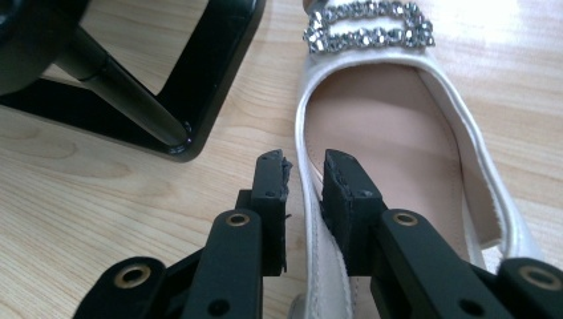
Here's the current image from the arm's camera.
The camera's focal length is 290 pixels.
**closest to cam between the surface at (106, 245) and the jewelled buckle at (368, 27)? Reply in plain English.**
The jewelled buckle at (368, 27) is closer to the camera.

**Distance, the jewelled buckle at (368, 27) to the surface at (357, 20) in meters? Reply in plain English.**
Close to 0.006 meters.

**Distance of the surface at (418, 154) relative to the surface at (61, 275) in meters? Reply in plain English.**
They're about 0.207 meters apart.

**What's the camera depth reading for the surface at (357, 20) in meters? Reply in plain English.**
Approximately 0.122 meters.

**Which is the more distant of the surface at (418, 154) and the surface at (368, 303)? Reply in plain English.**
It would be the surface at (418, 154).

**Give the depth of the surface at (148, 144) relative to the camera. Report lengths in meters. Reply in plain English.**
Roughly 0.174 meters from the viewpoint.

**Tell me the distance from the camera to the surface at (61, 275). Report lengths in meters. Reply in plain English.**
Somewhere near 0.166 meters.

